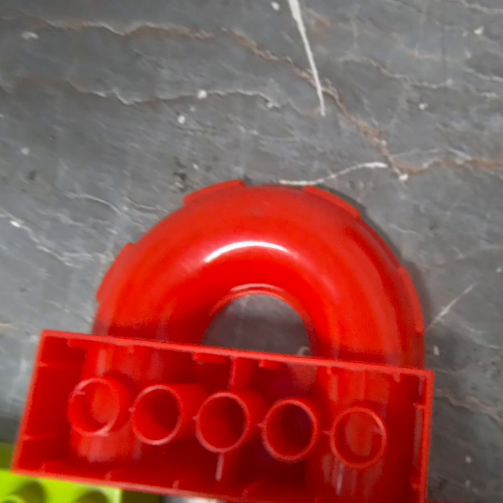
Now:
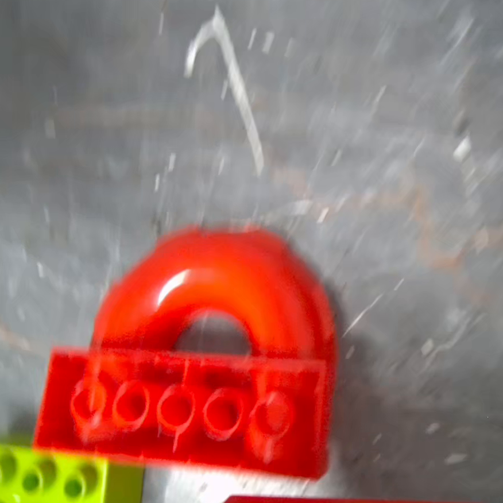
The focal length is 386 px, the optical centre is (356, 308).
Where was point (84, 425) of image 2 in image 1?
[88, 438]
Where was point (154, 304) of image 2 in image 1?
[184, 279]
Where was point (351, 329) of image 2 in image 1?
[435, 324]
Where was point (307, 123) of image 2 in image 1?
[384, 60]
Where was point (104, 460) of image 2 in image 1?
[117, 488]
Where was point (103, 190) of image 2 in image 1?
[106, 125]
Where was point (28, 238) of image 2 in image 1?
out of view
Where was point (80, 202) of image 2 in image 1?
[72, 139]
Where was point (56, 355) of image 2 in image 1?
[47, 342]
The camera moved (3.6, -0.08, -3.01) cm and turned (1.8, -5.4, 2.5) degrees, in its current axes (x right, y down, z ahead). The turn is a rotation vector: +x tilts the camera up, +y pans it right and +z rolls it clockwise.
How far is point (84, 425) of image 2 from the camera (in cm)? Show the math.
Same point in image 1: (88, 438)
Lens distortion: small, but non-square pixels can throw off triangulation
Estimated depth: about 12.7 cm
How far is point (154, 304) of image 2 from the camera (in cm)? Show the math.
Same point in image 1: (184, 279)
Lens distortion: small
With the camera's turn undone = (184, 279) rotated by (-1.8, 5.4, -2.5) degrees = (225, 298)
Shift in x = 225 - 154 = 71 px
Pixels from centre = 225 - 356 = -131 px
Depth = (focal length * move right - pixels from centre * move ahead) / shift = (386 * 3.6 - (-131) * (-3.01)) / 71 = (1389.6 - 394.31) / 71 = 995.29 / 71 = 14.0 cm
